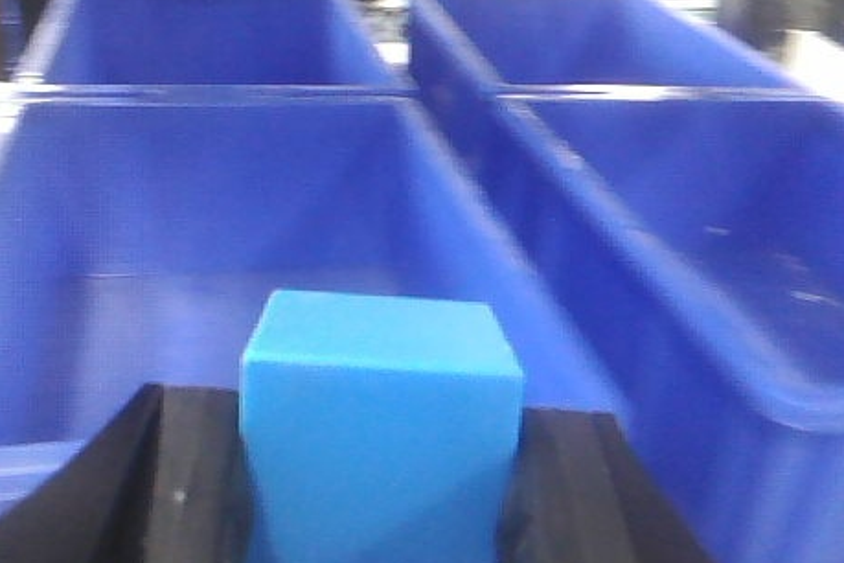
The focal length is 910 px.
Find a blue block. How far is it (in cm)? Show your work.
Pixel: (379, 440)
Edge pixels: (248, 448), (510, 469)
Size in the image = √((510 − 248)² + (469 − 448)²) = 263 px
True size ≈ 3.3 cm
Depth = focal length × true size / size in the image = 910 × 3.3 / 263 = 11.4 cm
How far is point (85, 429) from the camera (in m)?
0.645
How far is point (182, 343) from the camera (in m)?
0.747
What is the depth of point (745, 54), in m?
1.000
